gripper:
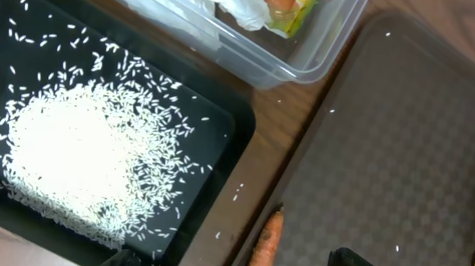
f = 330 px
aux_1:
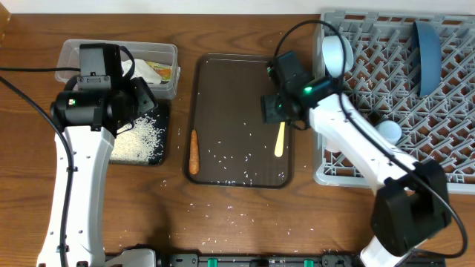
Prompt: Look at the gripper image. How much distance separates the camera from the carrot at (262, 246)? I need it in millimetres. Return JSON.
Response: {"value_mm": 303}

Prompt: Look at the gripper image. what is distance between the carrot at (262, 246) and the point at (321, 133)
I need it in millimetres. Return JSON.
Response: {"value_mm": 130}

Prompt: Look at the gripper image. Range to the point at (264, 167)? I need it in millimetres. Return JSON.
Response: {"value_mm": 329}

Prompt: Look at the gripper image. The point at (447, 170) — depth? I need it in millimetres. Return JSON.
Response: {"value_mm": 372}

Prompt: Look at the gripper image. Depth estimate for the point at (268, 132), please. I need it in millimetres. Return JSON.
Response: {"value_mm": 332}

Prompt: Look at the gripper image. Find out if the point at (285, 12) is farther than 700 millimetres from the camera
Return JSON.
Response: {"value": false}

